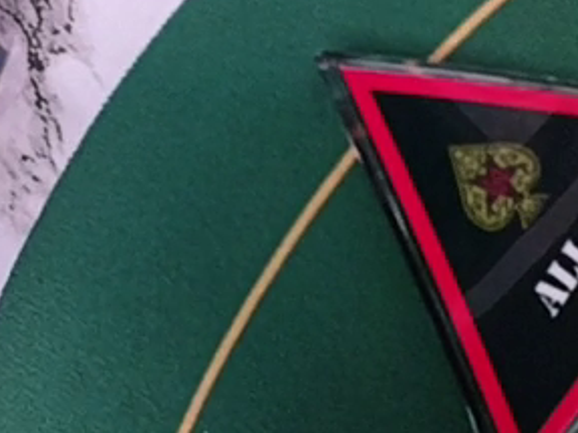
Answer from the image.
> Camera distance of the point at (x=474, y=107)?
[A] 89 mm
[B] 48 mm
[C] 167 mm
[A]
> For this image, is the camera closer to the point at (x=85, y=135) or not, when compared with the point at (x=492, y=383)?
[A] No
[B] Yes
[A]
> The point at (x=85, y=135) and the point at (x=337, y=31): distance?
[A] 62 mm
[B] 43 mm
[B]
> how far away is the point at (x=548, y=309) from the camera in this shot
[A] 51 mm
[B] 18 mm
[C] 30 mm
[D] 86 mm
[D]
